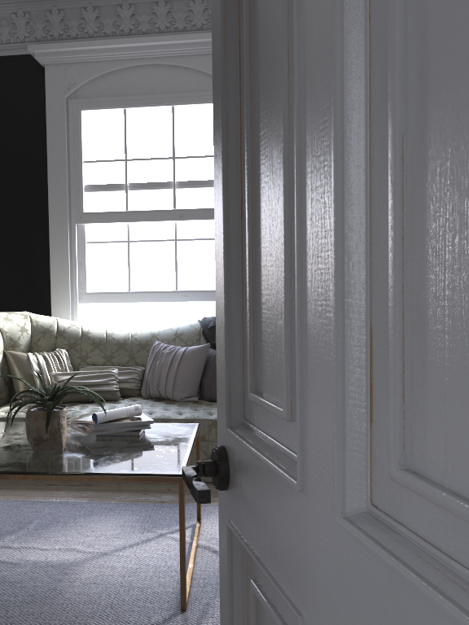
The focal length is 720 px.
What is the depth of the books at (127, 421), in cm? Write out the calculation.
Edge pixels: (94, 424), (153, 422)
Real span ≈ 30.3 cm
Span in pixels = √((153 - 94)² + (424 - 422)²) = 59 px
Distance = focal length · real span / span in pixels = 720 · 30.3 / 59 = 369.8 cm
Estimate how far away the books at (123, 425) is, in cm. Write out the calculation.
Edge pixels: (91, 427), (152, 422)
Real span ≈ 31.6 cm
Span in pixels = √((152 - 91)² + (427 - 422)²) = 61 px
Distance = focal length · real span / span in pixels = 720 · 31.6 / 61 = 373.0 cm
